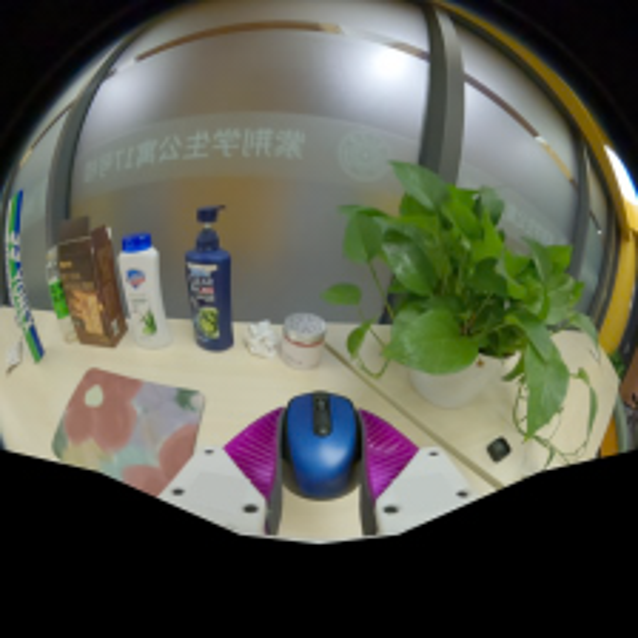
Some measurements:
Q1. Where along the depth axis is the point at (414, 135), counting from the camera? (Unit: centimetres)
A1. The point at (414, 135) sits about 42.0 cm away.

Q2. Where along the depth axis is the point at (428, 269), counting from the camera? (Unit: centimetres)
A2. The point at (428, 269) sits about 25.7 cm away.

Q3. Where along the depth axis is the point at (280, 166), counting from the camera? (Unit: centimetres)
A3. The point at (280, 166) sits about 44.0 cm away.

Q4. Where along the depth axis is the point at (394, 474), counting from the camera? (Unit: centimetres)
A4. The point at (394, 474) sits about 8.2 cm away.

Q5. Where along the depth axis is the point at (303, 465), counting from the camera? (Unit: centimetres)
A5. The point at (303, 465) sits about 10.1 cm away.

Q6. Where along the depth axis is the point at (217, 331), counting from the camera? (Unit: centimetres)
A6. The point at (217, 331) sits about 39.0 cm away.

